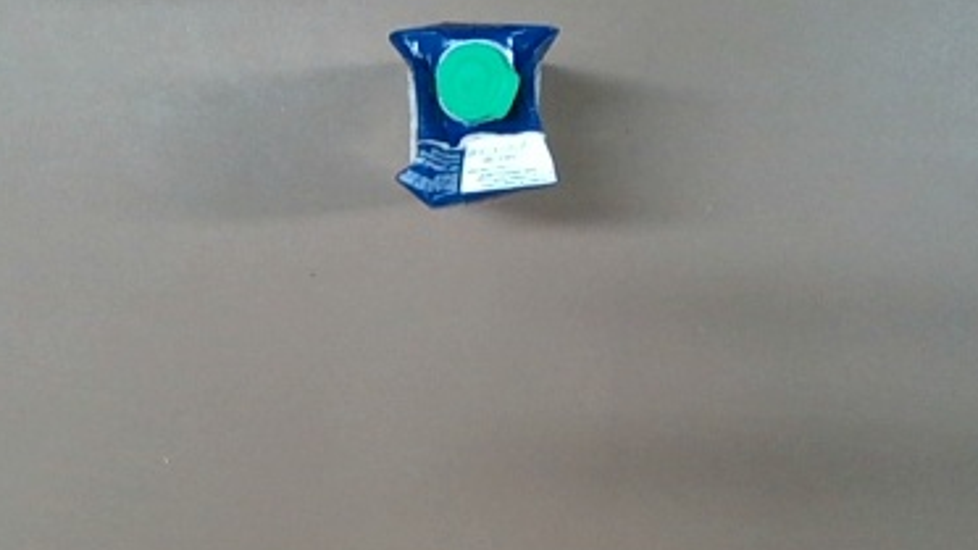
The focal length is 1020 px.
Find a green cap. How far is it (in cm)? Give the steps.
Location: (474, 72)
Edge pixels: (469, 40), (485, 123)
Size in pixels = sqrt((485 - 469)^2 + (123 - 40)^2) = 85 px
Physical size: about 3.3 cm
Depth = focal length * physical size / size in pixels = 1020 * 3.3 / 85 = 39.6 cm
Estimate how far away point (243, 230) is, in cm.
62.6
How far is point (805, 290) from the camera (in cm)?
61.7
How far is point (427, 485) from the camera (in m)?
0.66
